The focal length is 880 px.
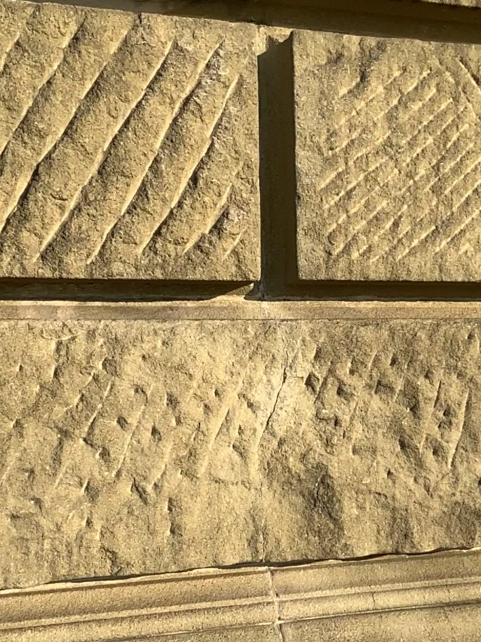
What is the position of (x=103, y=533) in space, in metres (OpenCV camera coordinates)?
(-0.23, 0.36, 1.49)

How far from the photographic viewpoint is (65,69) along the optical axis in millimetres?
1496

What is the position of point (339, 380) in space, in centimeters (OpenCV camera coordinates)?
(18, 11, 159)

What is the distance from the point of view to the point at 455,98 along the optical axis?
1.65m

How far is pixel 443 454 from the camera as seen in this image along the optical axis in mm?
1630

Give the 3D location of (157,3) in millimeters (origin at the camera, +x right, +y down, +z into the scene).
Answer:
(-139, -536, 1547)

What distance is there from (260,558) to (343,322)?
0.46 meters

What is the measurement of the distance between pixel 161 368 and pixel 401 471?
49 centimetres

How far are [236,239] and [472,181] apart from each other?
1.54ft

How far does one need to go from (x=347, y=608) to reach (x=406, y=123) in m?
0.91

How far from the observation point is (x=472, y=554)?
1.72 m

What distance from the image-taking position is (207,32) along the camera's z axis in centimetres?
156

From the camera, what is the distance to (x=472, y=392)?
1652mm

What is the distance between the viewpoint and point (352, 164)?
1603 mm

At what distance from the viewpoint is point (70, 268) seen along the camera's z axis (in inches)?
58.6

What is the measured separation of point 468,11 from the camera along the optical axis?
1.73m

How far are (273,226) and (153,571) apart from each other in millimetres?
639
